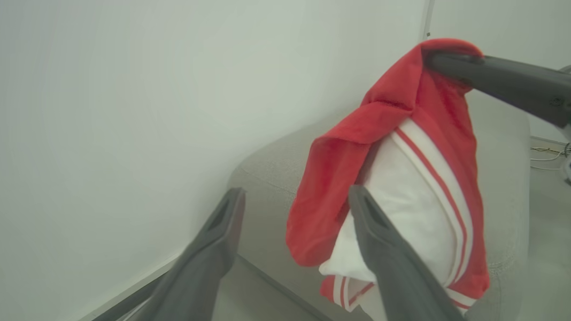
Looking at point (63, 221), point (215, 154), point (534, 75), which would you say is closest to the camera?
point (534, 75)

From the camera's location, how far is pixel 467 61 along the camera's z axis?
150 mm

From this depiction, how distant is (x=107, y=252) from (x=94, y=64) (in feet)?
1.279

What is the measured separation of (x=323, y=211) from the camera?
20.0 centimetres

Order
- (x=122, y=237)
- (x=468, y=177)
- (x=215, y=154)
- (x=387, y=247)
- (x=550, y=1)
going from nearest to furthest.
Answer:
(x=387, y=247), (x=468, y=177), (x=122, y=237), (x=215, y=154), (x=550, y=1)

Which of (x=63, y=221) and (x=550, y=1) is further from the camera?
(x=550, y=1)

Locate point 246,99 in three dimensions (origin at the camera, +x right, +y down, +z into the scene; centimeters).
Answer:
(-10.5, -16.6, 73.2)

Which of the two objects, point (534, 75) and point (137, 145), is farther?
point (137, 145)

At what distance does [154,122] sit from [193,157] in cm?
13.4

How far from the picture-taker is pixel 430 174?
0.504 ft

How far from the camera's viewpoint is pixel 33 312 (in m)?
0.491

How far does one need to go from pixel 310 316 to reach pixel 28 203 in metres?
0.603

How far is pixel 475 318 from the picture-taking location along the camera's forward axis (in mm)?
293

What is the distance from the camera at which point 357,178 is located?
0.599 feet

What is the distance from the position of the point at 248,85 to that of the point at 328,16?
38.0 centimetres

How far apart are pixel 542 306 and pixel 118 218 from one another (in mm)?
1011

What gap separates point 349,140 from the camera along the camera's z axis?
0.566ft

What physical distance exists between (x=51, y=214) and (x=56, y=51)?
28.2 centimetres

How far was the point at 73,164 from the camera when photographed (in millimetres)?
477

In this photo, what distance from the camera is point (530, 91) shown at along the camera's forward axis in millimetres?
130

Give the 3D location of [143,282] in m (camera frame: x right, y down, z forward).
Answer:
(-0.360, 0.311, 0.657)

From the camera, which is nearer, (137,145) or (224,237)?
(224,237)

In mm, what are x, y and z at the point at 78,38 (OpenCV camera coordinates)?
(-329, -195, 429)
